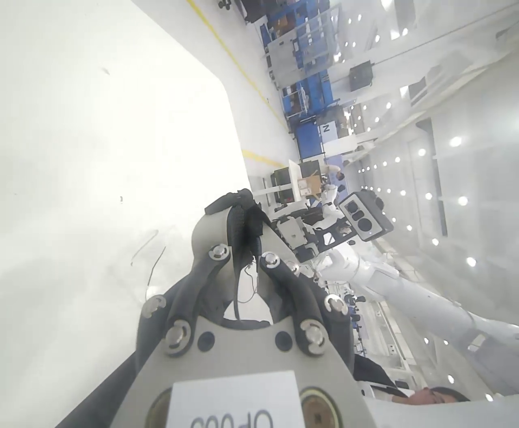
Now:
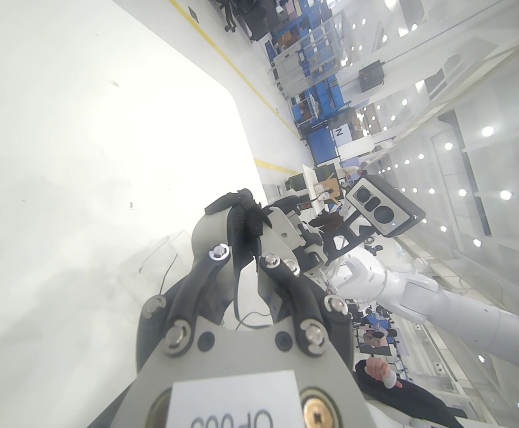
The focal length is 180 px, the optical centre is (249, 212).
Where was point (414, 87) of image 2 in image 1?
[399, 91]
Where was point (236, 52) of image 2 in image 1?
[229, 33]
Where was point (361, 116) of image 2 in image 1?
[348, 114]
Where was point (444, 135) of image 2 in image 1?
[419, 142]
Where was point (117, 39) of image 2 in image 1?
[107, 20]
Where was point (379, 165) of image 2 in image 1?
[359, 164]
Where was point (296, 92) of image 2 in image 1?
[288, 83]
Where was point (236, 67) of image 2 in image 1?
[228, 49]
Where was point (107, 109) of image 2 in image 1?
[96, 98]
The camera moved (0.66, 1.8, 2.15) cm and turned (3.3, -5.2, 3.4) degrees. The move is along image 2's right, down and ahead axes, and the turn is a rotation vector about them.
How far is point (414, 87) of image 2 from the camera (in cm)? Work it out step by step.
In image 1: (399, 91)
Lens distortion: small
With the camera's turn undone = (399, 91) rotated by (-3.3, 5.2, -3.4) degrees = (414, 87)
Parallax in x = 414 - 414 = 0 px, too small to triangulate
Estimated depth ~ 486.7 cm
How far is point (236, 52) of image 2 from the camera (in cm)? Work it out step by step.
In image 1: (229, 33)
Lens distortion: small
With the camera's turn undone = (229, 33) rotated by (-3.3, 5.2, -3.4) degrees = (236, 55)
Parallax in y = 55 - 52 = 3 px, too small to triangulate
Estimated depth ~ 278.7 cm
